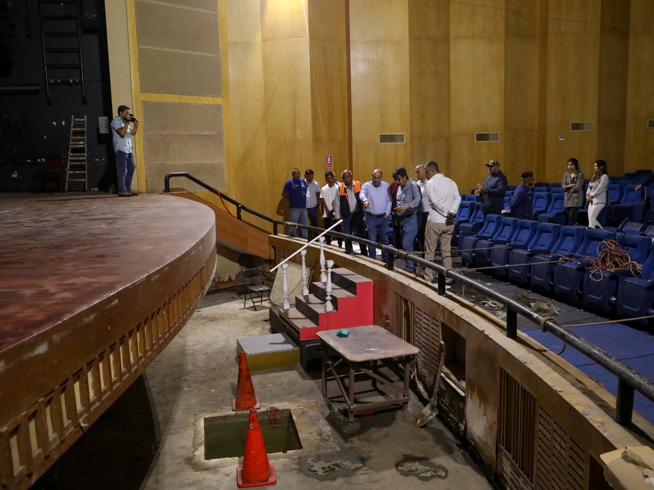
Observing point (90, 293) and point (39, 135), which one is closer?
point (90, 293)

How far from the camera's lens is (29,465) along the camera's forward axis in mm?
1221

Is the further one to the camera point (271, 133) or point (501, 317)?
point (271, 133)

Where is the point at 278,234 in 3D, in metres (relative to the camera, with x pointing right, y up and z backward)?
(-1.05, 0.24, -11.49)

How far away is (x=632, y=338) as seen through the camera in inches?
193

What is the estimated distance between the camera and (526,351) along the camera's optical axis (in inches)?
145

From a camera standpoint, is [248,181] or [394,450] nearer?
[394,450]

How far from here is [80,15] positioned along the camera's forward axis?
9.93 metres

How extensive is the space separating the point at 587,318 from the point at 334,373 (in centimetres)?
296

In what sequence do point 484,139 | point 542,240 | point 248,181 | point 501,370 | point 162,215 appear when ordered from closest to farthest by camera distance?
point 501,370 < point 162,215 < point 542,240 < point 248,181 < point 484,139

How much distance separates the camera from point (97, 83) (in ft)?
33.4

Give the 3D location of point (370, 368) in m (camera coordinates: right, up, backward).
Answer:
(0.44, -1.23, -5.34)

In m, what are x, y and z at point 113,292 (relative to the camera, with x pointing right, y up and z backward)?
(-0.68, -0.15, -1.70)

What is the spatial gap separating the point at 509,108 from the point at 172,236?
1323 cm

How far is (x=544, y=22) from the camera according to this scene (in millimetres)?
14469

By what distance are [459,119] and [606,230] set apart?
7.14 metres

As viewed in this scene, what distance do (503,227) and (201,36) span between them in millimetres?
6982

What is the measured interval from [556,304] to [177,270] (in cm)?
552

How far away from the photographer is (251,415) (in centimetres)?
411

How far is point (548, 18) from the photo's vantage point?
564 inches

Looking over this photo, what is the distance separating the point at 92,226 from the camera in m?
3.88

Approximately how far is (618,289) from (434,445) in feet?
8.77

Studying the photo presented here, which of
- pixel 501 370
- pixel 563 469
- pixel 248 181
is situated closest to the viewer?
pixel 563 469
